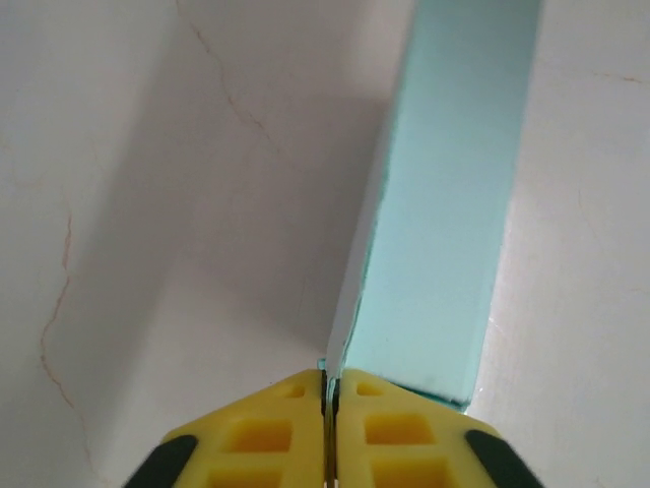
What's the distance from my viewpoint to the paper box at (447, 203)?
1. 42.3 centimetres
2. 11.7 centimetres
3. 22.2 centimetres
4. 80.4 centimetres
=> 2
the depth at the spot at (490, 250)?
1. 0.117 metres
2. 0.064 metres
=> 1
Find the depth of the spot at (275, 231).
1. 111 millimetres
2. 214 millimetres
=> 2
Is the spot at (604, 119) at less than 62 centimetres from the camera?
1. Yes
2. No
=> 1
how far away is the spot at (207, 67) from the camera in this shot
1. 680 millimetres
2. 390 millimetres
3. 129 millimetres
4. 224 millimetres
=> 4
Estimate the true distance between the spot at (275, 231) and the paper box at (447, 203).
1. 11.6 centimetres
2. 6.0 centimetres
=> 1
